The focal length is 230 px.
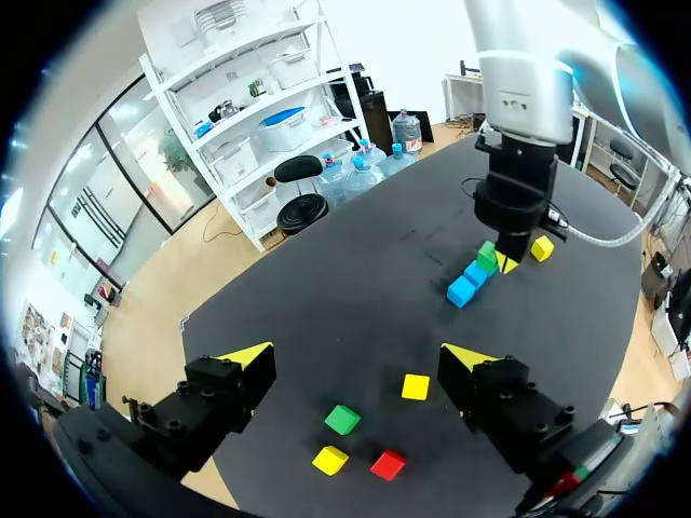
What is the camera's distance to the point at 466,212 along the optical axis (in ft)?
1.387

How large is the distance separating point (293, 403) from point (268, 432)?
69mm

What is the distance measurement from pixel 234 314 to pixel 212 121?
1.361 m

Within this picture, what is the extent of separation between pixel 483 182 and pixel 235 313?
0.468 metres

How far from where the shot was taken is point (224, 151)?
3.677 ft

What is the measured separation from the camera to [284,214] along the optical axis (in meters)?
1.256

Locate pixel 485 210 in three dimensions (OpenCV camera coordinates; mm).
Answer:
(124, -50, 189)

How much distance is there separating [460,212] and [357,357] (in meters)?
0.344

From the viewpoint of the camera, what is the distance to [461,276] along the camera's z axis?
31.1 centimetres

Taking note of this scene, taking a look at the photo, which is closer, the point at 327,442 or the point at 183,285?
the point at 327,442

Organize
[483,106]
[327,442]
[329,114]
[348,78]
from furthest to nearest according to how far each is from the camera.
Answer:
[483,106]
[329,114]
[348,78]
[327,442]

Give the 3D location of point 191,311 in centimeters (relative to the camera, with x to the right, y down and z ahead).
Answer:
(-137.8, 40.1, 151.0)

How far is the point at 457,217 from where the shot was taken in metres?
0.419

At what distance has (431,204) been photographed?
45.8 centimetres

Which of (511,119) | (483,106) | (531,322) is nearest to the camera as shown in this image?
(511,119)

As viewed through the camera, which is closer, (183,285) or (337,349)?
(337,349)

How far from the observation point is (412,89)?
1.920 m

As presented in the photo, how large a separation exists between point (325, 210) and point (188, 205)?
2551mm

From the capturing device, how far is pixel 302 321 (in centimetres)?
36.5

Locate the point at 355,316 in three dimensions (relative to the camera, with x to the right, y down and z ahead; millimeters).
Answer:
(-1, 83, 348)

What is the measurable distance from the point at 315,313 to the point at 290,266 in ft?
0.424

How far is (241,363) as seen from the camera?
0.250 ft

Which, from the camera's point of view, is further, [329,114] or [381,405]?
[329,114]
